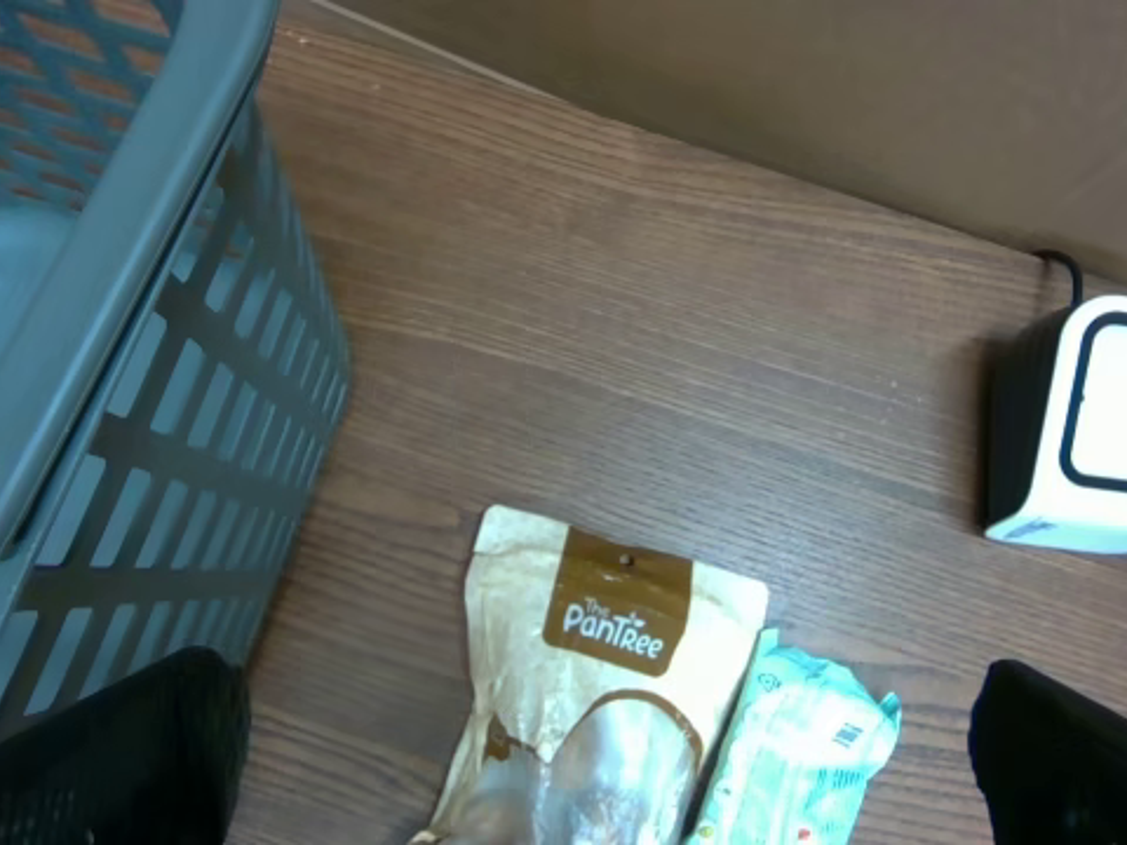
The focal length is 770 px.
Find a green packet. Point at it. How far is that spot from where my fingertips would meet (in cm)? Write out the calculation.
Where the fingertips would meet: at (596, 694), depth ≈ 9.5 cm
Green packet: at (813, 735), depth ≈ 37.4 cm
Ahead = object depth - fingertip depth = 37.4 - 9.5 = 27.9 cm
Right of the fingertips ≈ 10.4 cm
Down from the fingertips ≈ 11.9 cm
Distance = sqrt(ahead^2 + right^2 + down^2) = sqrt(27.9^2 + 10.4^2 + 11.9^2) = 32.1 cm
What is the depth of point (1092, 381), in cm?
36.2
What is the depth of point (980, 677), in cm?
40.6
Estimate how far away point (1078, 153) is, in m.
0.379
